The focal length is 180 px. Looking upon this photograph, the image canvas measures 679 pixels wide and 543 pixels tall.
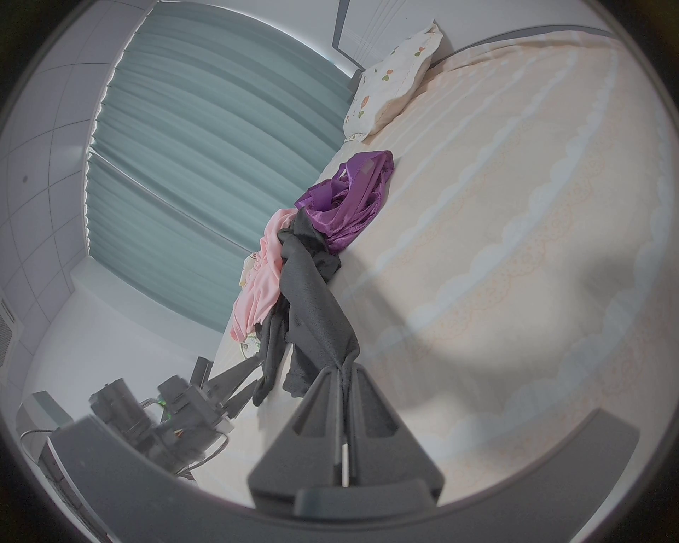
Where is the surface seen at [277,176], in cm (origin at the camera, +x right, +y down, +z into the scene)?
(-49.3, -76.9, 134.1)

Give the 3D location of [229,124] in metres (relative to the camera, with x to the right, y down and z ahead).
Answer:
(-0.827, -1.117, 1.023)

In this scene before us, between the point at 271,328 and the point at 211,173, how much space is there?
1629 mm

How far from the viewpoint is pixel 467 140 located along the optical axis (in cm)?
15.0

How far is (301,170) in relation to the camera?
4.398 feet

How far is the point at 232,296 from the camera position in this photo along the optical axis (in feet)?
6.70

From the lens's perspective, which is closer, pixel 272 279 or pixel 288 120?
pixel 272 279

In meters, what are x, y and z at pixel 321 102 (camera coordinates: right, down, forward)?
(-0.125, -1.249, 1.053)

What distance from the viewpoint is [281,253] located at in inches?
10.46

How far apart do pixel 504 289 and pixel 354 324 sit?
12.4 cm

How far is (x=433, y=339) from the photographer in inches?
3.99

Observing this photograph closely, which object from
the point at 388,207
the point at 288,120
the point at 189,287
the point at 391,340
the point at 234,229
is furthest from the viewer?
the point at 189,287

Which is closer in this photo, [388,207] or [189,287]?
[388,207]

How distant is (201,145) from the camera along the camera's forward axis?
1066 mm

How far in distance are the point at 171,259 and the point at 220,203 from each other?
100.5cm

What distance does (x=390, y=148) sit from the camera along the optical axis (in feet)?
1.01

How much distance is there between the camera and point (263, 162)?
1252 mm

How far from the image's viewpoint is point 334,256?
25.2cm

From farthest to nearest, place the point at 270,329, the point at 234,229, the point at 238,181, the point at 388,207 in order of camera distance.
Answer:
the point at 234,229
the point at 238,181
the point at 270,329
the point at 388,207

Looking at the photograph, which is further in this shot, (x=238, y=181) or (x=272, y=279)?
(x=238, y=181)

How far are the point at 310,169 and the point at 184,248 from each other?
154.2 centimetres

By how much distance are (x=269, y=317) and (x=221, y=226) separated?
5.451ft

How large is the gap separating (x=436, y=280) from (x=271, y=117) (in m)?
1.59
